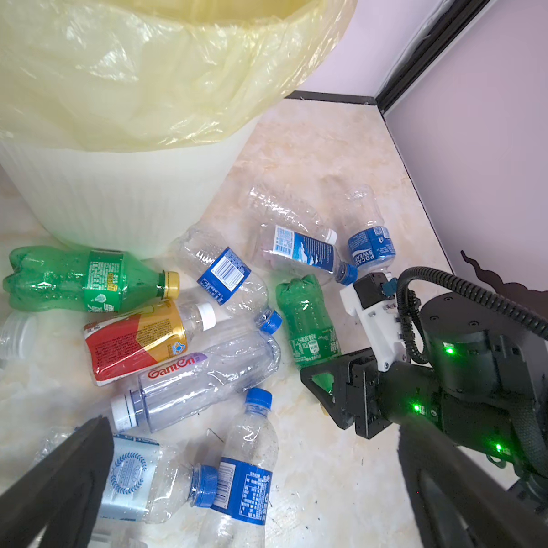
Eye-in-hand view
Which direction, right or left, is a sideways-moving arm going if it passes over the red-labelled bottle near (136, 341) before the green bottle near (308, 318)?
right
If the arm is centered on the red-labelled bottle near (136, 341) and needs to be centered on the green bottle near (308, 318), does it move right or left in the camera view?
right
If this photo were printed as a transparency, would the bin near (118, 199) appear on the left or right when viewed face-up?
left
